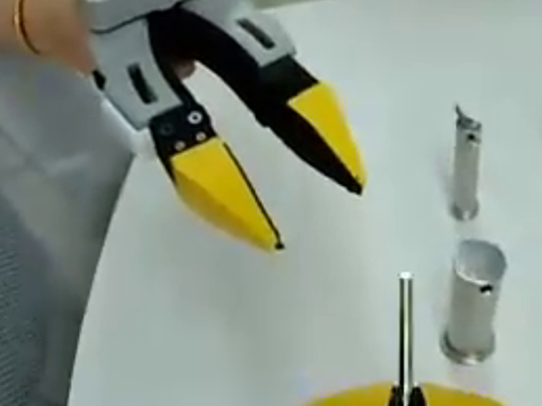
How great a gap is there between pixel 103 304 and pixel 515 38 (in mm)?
435

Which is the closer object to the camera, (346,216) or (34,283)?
(346,216)

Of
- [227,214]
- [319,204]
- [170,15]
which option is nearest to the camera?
[227,214]

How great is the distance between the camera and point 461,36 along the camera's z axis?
39.9cm

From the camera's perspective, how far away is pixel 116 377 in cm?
22.0

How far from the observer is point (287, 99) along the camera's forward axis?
176mm

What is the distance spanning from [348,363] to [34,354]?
0.717ft

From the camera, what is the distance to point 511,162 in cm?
25.7

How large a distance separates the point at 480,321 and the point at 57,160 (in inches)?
12.99

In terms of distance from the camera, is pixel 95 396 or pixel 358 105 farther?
pixel 358 105

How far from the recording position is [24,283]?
0.927 feet

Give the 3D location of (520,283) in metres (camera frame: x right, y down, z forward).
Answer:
(0.123, 0.042, 0.196)

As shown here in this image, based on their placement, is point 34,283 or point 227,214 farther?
point 34,283

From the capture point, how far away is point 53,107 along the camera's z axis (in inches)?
13.61

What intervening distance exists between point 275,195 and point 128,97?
0.456 ft

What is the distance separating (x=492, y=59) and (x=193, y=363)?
13.81 inches

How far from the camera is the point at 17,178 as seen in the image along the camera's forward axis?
0.304m

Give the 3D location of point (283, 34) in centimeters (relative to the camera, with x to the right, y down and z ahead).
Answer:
(0.3, -7.8, 19.6)

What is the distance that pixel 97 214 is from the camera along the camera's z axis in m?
0.359

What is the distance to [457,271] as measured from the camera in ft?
0.467

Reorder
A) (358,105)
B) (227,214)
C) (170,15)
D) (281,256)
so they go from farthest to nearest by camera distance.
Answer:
(358,105) > (281,256) > (170,15) > (227,214)

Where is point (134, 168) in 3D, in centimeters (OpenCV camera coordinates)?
(-11.4, -2.7, 35.7)

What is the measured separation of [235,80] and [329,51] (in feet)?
0.852
